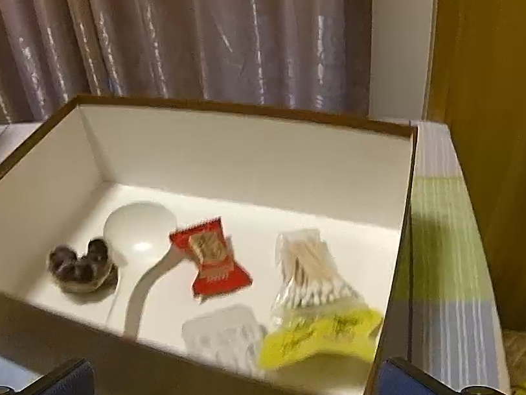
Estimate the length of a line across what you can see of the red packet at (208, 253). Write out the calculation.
True span ≈ 7.0 cm
Edge pixels: (196, 225), (225, 295)
Span in the image = √((225 - 196)² + (295 - 225)²) = 76 px
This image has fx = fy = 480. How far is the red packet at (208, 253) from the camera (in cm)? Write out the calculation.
Distance = focal length × true span / span in the image = 480 × 7.0 / 76 = 44.2 cm
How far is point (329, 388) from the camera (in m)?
0.336
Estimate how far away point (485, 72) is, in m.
0.506
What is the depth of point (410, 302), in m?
0.383
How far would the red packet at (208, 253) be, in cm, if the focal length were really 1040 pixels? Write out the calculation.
Distance = focal length × true span / span in the image = 1040 × 7.0 / 76 = 95.8 cm
